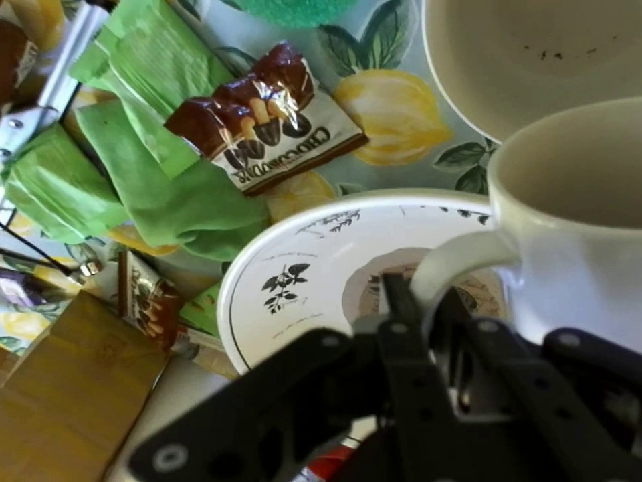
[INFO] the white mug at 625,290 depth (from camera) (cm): 12
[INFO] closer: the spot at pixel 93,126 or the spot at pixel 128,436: spot at pixel 93,126
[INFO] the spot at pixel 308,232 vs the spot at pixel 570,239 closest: spot at pixel 570,239
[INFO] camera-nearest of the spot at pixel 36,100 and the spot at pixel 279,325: spot at pixel 36,100
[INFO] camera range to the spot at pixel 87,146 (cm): 39
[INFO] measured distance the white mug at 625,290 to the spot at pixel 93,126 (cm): 35
